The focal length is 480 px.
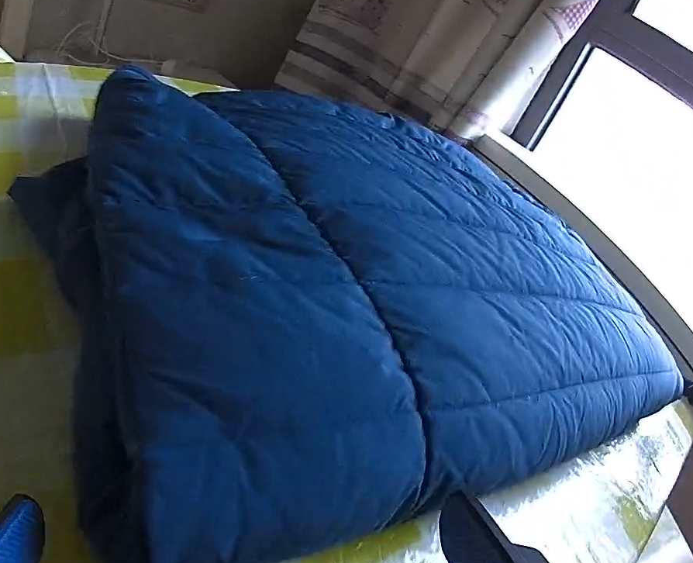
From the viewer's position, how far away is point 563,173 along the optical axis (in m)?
1.228

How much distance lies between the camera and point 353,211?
216mm

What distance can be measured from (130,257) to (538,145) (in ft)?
4.455

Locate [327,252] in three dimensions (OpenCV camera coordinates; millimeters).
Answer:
(-7, -11, 181)

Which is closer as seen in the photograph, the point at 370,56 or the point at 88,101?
the point at 88,101

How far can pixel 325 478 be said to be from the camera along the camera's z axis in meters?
0.119

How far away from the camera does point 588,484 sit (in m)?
0.267

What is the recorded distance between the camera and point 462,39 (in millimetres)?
844

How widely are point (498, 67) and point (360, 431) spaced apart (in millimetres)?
799

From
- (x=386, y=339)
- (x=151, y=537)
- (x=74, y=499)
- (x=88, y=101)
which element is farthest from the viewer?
(x=88, y=101)

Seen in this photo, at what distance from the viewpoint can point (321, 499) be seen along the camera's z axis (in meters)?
0.117

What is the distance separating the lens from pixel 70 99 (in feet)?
1.087

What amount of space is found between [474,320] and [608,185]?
116.6 centimetres

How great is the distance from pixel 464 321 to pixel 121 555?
0.154 metres

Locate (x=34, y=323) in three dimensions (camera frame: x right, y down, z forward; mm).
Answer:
(-116, 12, 153)

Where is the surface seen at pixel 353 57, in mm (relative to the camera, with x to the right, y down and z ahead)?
(41, -523, 1042)

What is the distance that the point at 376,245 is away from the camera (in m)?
0.203

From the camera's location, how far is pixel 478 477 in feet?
0.529

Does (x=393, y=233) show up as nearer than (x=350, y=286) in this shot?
No

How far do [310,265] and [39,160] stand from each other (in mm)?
197

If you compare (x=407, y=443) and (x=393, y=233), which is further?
(x=393, y=233)

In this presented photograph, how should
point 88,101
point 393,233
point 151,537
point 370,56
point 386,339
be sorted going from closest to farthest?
point 151,537, point 386,339, point 393,233, point 88,101, point 370,56

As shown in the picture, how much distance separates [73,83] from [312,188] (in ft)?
0.992
